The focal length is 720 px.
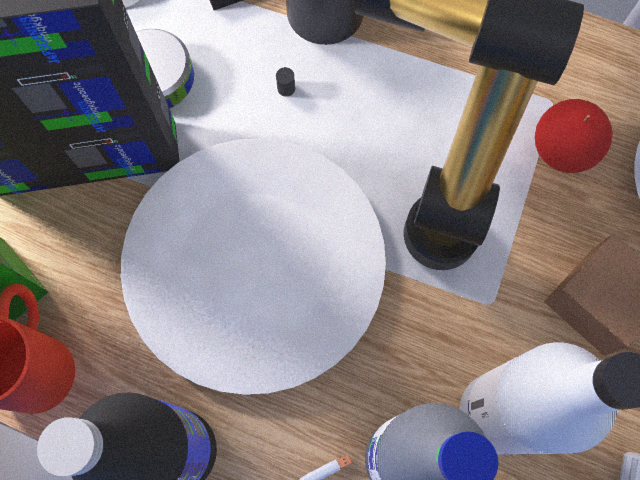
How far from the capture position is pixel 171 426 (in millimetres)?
490

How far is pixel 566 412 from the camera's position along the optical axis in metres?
0.453

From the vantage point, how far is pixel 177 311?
697 millimetres

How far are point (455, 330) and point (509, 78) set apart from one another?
0.281 meters

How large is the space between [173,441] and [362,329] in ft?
0.804

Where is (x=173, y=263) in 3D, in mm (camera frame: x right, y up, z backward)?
(-146, -23, -713)

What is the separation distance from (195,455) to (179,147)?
1.105 feet

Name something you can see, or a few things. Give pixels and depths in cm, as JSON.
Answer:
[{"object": "bottle", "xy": [129, 442], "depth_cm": 44.4}]

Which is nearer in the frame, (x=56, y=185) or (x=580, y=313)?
(x=580, y=313)

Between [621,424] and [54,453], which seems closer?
[54,453]

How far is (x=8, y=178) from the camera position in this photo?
0.704 meters

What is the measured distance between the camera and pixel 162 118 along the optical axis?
677mm

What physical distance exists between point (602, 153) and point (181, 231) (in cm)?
42.4

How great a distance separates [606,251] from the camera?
66.2 centimetres

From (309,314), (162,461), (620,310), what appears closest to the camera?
(162,461)

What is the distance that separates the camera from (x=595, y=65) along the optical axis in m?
0.784

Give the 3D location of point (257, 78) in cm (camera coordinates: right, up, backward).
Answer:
(-6.8, 17.6, -78.0)

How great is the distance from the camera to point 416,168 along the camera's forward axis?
74.9cm
